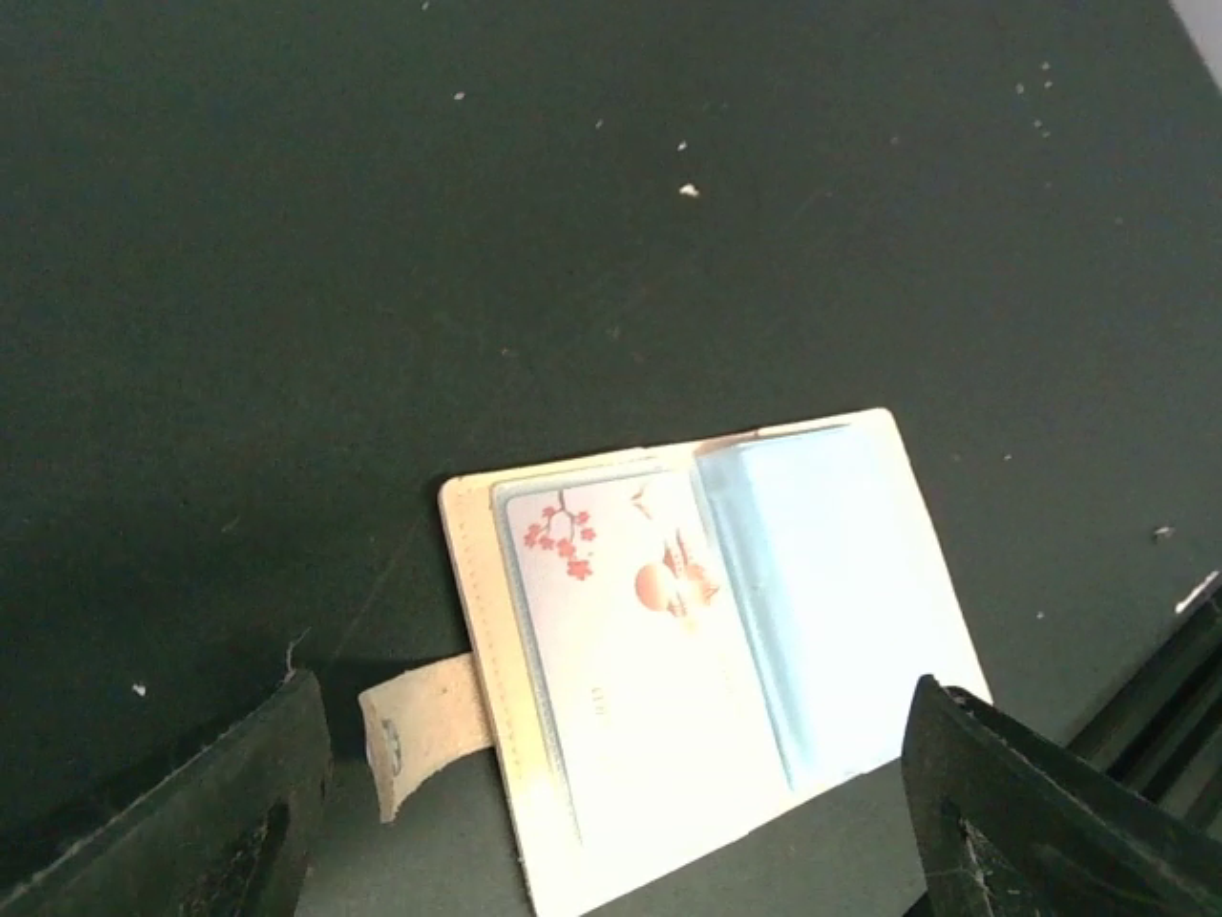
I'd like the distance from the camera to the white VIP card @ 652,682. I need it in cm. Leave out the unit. 19.1
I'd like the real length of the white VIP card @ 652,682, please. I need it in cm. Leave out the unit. 9.1
